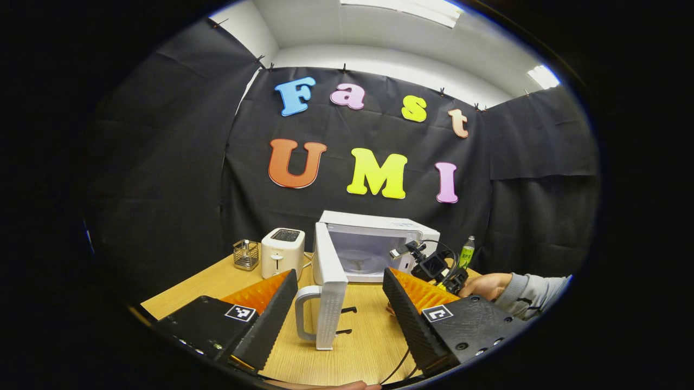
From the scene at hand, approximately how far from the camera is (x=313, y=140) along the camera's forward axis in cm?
88.4

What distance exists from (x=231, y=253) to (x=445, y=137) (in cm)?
153.8

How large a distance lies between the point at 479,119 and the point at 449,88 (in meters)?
0.394

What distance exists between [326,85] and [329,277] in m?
1.163

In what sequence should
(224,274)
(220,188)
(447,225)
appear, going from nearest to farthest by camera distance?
(224,274) → (220,188) → (447,225)

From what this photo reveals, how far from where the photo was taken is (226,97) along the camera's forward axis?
615 millimetres

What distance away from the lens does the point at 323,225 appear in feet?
1.521

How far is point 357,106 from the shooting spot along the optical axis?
3.023 feet

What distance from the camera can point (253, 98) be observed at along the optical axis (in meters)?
0.781

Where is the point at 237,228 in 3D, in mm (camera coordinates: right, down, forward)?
(-574, 190, 790)

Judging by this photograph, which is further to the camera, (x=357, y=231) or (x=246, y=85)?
(x=246, y=85)

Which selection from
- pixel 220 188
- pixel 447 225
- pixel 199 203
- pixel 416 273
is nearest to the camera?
pixel 416 273

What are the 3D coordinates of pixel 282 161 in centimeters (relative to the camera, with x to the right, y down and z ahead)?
(-32.2, -21.2, 84.3)

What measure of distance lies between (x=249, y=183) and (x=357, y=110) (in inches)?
30.44

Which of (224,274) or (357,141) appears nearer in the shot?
(224,274)

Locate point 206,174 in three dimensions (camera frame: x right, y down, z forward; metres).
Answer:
(-0.671, -0.129, 0.636)

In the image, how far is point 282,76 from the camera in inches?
32.82

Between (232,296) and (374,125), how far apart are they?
3.431 ft

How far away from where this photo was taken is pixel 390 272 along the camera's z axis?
0.451 ft

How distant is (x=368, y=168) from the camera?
2.999 ft

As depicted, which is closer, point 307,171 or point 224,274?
point 224,274

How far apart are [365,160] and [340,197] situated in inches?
10.53

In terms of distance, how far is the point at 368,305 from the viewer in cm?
38.4
